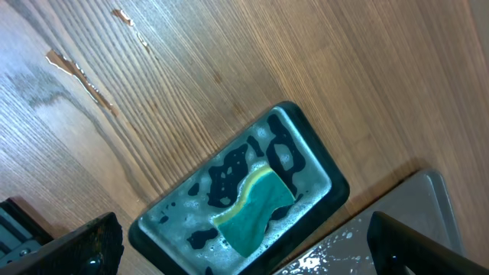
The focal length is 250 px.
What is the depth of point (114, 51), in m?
0.29
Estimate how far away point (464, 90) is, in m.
0.46
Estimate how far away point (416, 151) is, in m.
0.45
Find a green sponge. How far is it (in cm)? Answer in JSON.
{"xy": [265, 195], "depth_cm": 36.8}
